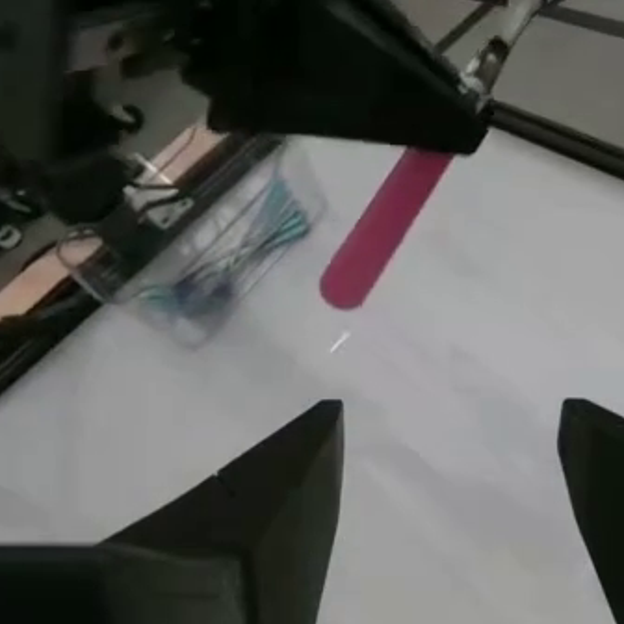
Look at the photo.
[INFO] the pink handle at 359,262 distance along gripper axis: 12.2 cm
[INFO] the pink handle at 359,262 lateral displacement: left: 2.3 cm
